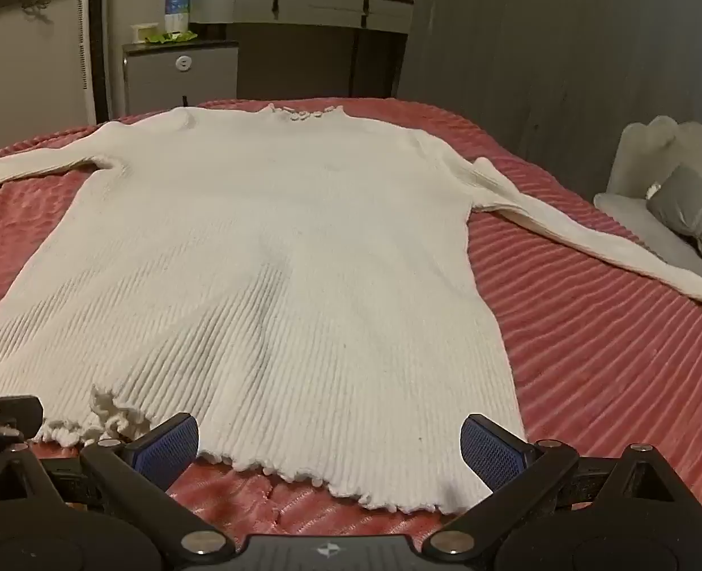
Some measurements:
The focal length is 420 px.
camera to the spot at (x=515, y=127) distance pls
50.7in
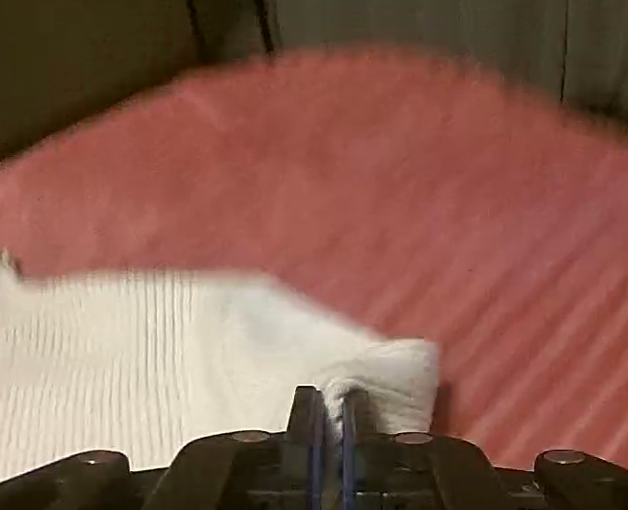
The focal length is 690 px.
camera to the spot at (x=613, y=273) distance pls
9.3in
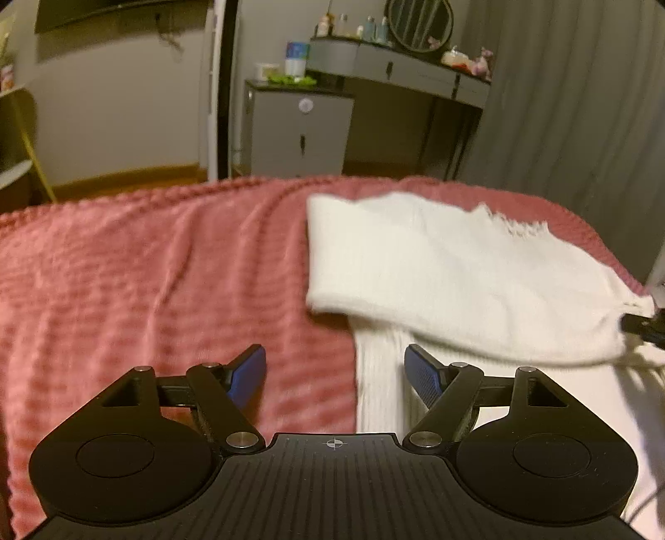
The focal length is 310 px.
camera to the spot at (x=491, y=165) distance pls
52.5in
